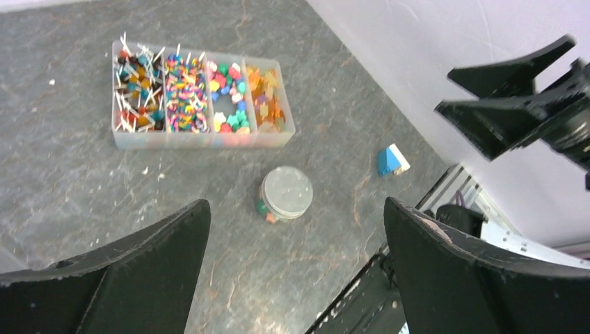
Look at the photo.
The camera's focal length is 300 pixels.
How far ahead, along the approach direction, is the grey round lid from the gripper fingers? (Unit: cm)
about 20.5 cm
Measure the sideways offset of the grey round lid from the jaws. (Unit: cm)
left 1.6 cm
